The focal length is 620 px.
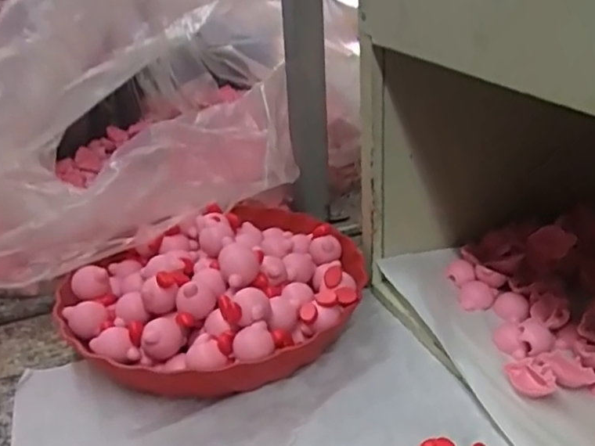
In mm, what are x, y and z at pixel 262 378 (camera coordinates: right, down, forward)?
(-25, 111, 446)

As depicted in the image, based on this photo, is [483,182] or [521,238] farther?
[483,182]

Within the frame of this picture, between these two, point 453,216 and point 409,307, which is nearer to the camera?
point 409,307

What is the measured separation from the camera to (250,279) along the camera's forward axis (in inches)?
18.59

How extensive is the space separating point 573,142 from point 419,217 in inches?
6.79

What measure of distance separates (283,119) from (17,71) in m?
0.244

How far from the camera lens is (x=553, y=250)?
51.1 centimetres

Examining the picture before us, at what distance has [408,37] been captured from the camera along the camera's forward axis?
18.79 inches

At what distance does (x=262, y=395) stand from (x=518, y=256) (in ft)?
0.807

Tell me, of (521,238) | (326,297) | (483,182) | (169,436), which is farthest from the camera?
(483,182)

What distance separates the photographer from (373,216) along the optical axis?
1.731ft

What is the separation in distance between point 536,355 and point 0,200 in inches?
17.66

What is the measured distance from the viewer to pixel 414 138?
52.8cm

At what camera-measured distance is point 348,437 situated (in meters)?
0.409

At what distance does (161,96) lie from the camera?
2.983 feet

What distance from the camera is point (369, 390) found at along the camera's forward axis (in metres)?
0.443

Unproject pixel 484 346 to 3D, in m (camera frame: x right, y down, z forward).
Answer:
(0.141, 0.093, 0.465)

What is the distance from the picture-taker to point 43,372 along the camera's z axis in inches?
18.86

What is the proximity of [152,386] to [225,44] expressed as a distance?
2.012ft

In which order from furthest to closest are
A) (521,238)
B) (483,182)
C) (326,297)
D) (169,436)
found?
(483,182) → (521,238) → (326,297) → (169,436)

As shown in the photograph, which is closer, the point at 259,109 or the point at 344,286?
the point at 344,286

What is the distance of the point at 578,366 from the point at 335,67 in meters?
0.387

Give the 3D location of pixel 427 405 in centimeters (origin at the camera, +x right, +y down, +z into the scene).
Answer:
(9.2, 12.9, 43.5)
